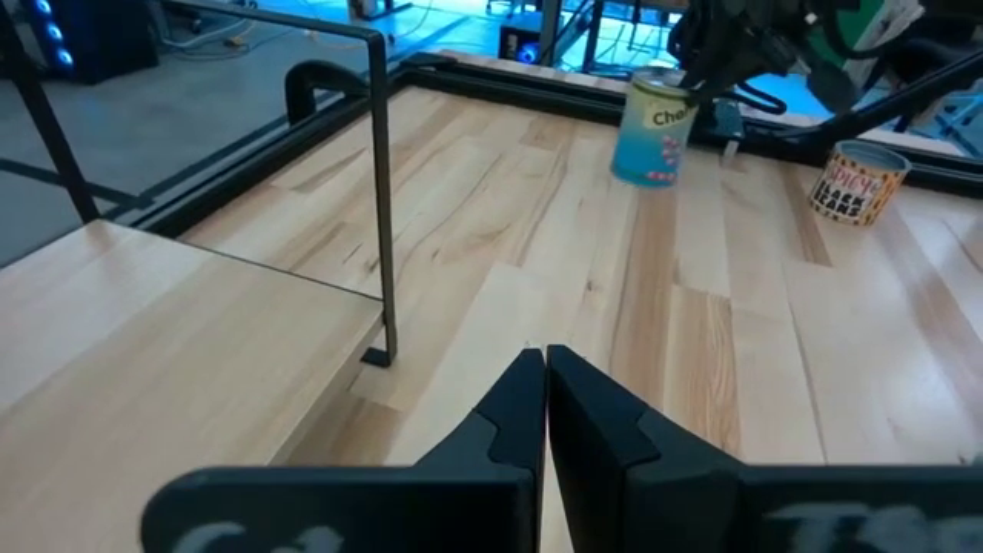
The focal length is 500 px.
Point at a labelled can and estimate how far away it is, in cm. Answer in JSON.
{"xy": [656, 117], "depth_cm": 45.3}
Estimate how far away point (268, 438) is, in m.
0.201
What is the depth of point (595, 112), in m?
0.613
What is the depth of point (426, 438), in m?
0.257
